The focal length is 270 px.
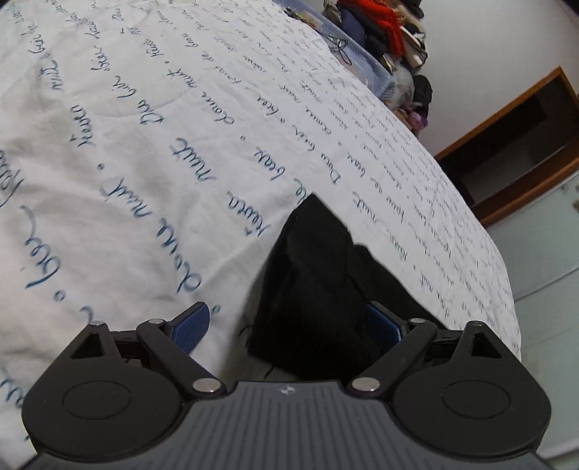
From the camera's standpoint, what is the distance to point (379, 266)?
0.257 meters

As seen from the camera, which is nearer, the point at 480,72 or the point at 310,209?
the point at 310,209

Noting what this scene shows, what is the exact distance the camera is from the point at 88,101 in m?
0.147

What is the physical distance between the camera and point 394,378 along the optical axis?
0.200ft

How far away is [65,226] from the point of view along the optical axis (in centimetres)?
11.1

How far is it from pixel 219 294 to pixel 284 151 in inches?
6.43

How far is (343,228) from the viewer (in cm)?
25.1

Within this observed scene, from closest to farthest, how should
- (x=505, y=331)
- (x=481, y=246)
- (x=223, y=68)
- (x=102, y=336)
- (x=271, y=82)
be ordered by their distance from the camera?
(x=102, y=336), (x=223, y=68), (x=271, y=82), (x=505, y=331), (x=481, y=246)

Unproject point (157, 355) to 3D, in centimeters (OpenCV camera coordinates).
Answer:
(-3.9, 3.4, 7.0)

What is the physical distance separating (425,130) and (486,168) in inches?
72.46

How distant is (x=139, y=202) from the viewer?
14.7 cm

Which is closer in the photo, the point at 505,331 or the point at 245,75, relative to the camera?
the point at 245,75

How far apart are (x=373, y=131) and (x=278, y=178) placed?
1.043ft

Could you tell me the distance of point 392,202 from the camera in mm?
361

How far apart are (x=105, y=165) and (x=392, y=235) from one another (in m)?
0.305

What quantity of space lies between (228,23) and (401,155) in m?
0.420

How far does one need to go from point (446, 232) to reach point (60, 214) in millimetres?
556

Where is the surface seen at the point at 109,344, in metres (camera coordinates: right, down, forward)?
(-0.059, 0.034, 0.071)

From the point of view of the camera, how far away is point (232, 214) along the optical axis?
189 millimetres

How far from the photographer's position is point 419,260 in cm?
33.7

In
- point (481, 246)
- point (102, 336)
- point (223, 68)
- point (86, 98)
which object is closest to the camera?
point (102, 336)

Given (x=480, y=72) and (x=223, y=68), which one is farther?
(x=480, y=72)

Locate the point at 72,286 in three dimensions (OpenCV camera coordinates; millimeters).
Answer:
(-107, 23, 102)
